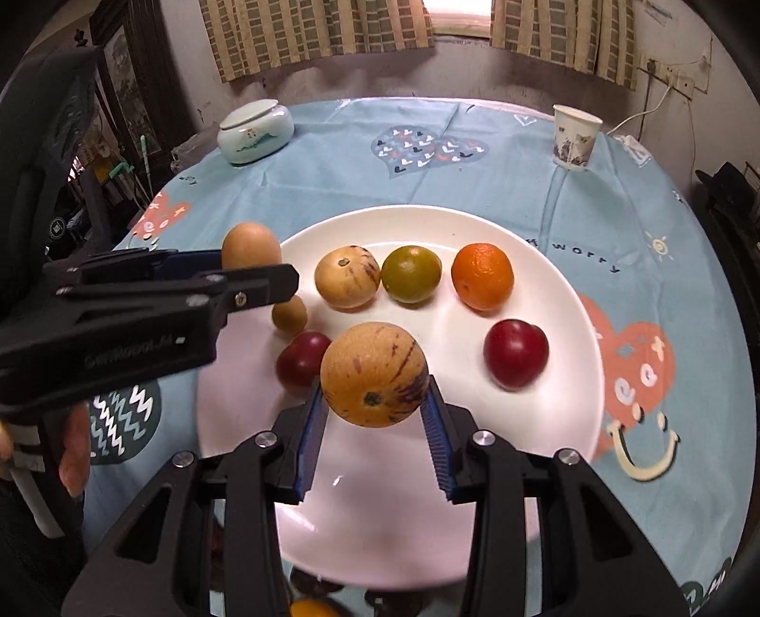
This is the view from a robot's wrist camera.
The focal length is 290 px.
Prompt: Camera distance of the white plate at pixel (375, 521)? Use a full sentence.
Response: Along the camera's viewing axis, the white plate at pixel (375, 521) is 13.0 centimetres out.

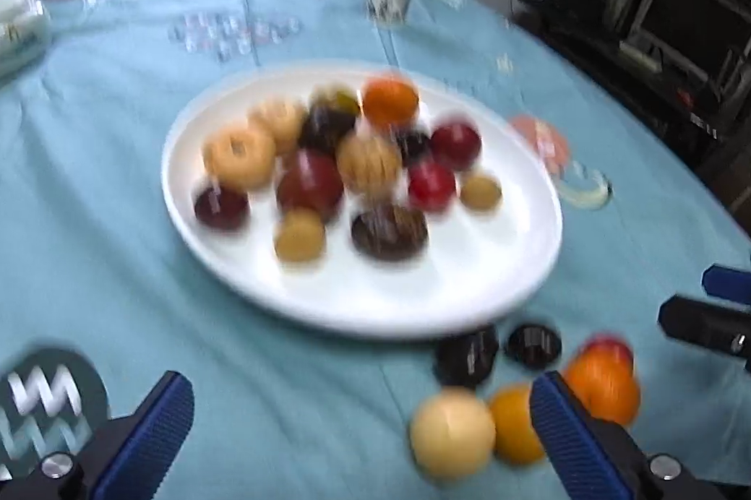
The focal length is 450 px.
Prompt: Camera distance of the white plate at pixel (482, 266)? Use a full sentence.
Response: Along the camera's viewing axis, the white plate at pixel (482, 266) is 26.1 centimetres out.

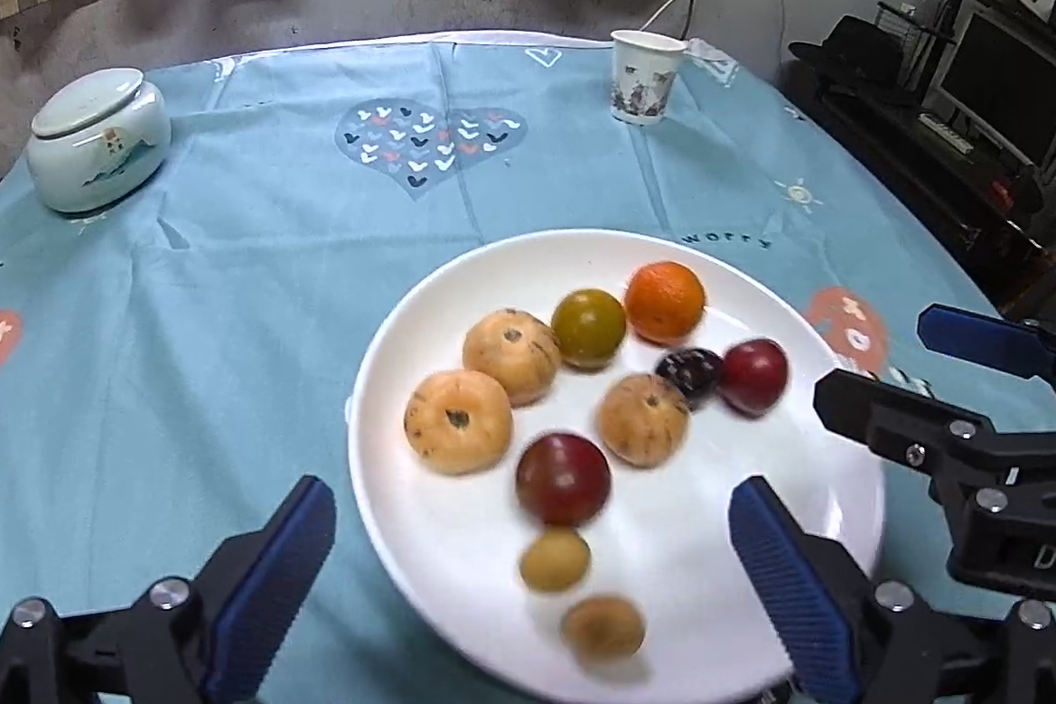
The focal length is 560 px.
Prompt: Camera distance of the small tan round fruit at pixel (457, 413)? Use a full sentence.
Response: Along the camera's viewing axis, the small tan round fruit at pixel (457, 413) is 22.6 centimetres out.

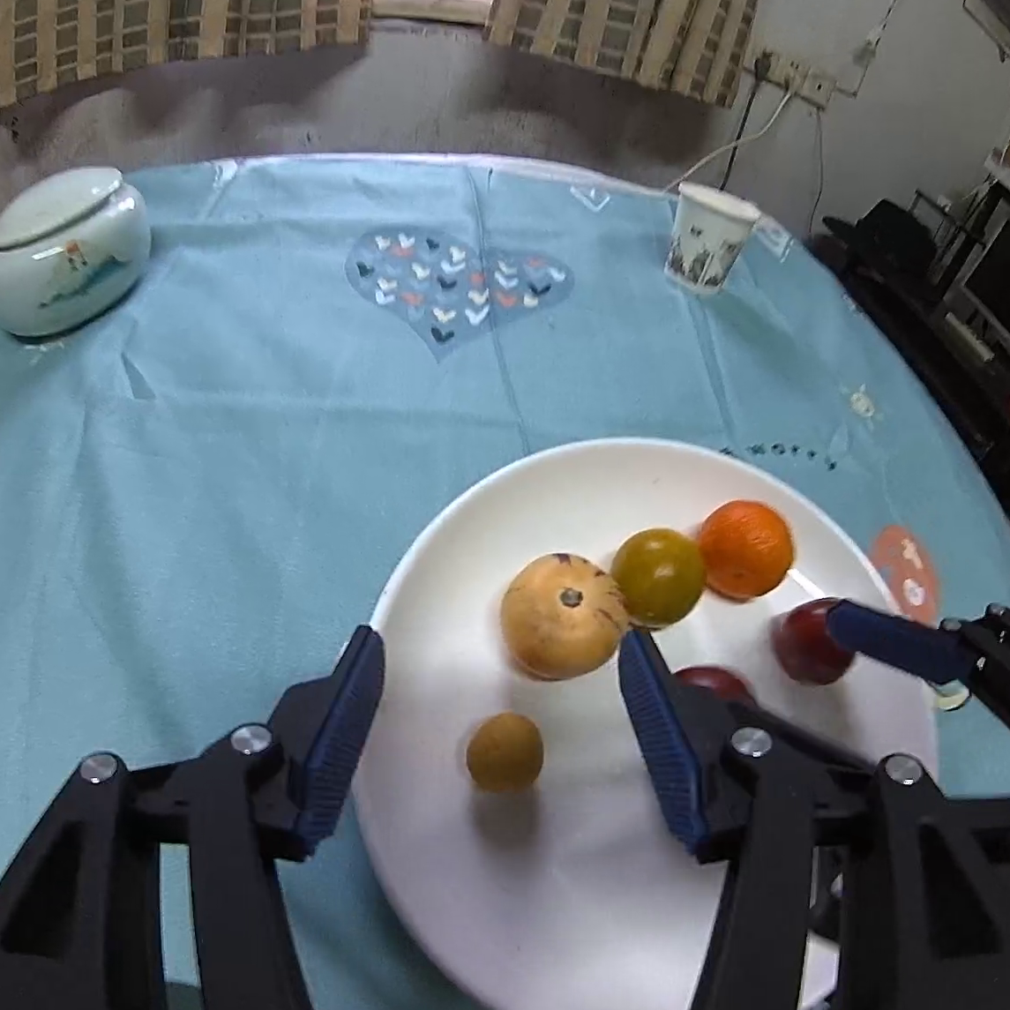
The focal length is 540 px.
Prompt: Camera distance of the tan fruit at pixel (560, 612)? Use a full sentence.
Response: Along the camera's viewing axis, the tan fruit at pixel (560, 612) is 18.1 centimetres out.

